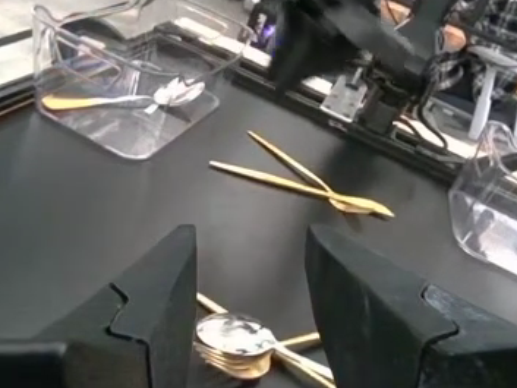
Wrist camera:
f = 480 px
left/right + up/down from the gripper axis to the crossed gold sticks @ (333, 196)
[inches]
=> Right: 5.1 in and down: 6.4 in
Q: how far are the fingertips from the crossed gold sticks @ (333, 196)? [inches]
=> Approx. 17.7 in
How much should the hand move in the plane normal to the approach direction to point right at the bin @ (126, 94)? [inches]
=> Left: 3.8 in and down: 1.7 in
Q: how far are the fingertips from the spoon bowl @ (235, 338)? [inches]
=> Approx. 9.6 in
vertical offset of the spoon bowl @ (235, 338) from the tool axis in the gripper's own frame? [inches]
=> Down: 6.8 in
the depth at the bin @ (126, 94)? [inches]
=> Approx. 19.3 in
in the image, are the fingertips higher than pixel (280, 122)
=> No
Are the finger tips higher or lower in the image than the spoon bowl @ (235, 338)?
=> Higher
